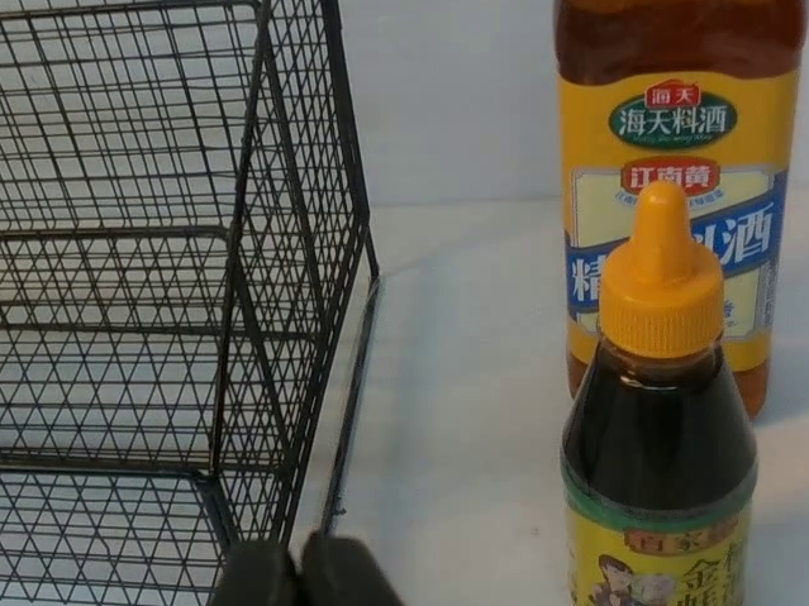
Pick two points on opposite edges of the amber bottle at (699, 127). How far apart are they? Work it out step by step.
Physical size: about 7.3 cm
Edge pixels: (558, 112), (791, 137)
Size in pixels = sqrt((791 - 558)^2 + (137 - 112)^2) = 234 px
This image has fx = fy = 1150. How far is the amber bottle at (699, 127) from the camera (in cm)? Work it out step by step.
Distance from the camera = focal length * physical size / size in pixels = 1150 * 7.3 / 234 = 35.9 cm
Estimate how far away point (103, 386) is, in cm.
55.8
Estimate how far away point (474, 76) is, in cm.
56.4
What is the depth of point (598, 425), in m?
0.337
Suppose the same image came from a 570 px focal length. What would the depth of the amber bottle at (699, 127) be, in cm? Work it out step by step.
Distance from the camera = focal length * physical size / size in pixels = 570 * 7.3 / 234 = 17.8 cm
